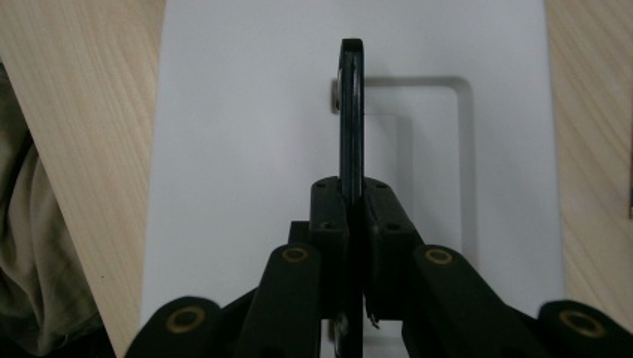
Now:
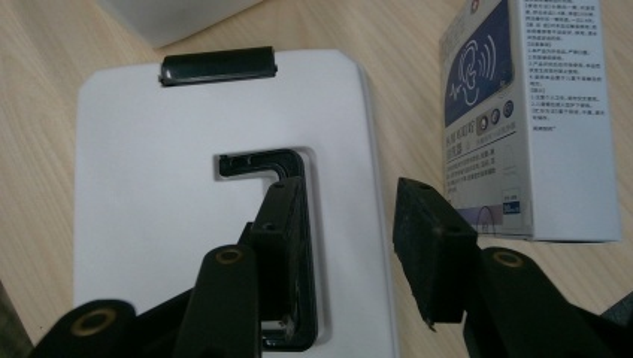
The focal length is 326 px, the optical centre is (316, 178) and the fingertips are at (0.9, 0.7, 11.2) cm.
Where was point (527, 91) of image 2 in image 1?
out of view
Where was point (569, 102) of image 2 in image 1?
out of view
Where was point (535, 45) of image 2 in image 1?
out of view
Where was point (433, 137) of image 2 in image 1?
[619, 89]
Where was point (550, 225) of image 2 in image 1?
out of view
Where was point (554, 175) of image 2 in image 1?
out of view
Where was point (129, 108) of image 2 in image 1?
[228, 11]
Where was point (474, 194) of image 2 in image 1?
out of view
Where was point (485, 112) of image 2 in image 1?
out of view
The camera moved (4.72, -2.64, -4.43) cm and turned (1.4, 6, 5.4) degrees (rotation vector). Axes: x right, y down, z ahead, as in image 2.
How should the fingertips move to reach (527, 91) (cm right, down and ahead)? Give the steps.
In image 1: out of view, so can't triangulate
Estimated depth: about 13.1 cm
Right of the camera: about 8.6 cm
Down from the camera: about -3.6 cm
Offset = (right, down, depth) - fingertips = (8.6, -3.6, 13.1) - (0.9, 0.7, 11.2) = (7.7, -4.3, 1.9) cm
If I closed now, would that point be between the fingertips? no
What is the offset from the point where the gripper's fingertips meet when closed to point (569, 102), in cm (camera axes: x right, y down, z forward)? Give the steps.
In image 1: out of view, so can't triangulate
Estimated depth: about 13.1 cm
Right of the camera = (x - centre x) * depth / focal length = (569 - 316) * 13.1 / 326 = 10.2 cm
Down from the camera = (y - centre y) * depth / focal length = (102 - 178) * 13.1 / 326 = -3.1 cm
Offset = (right, down, depth) - fingertips = (10.2, -3.1, 13.1) - (0.9, 0.7, 11.2) = (9.3, -3.8, 1.9) cm
If I closed now, would that point be between the fingertips? no
